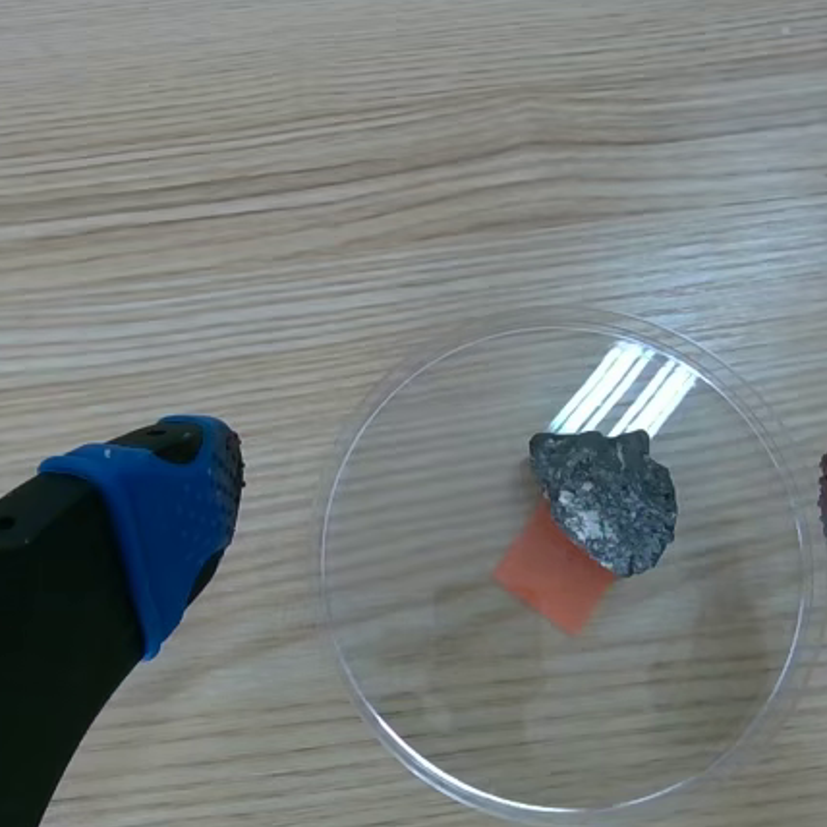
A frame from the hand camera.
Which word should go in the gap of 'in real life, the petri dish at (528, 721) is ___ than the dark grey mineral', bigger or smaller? bigger
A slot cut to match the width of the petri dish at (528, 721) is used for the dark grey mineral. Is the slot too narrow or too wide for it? too wide
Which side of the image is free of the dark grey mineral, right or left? left
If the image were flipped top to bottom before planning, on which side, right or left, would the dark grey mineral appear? right
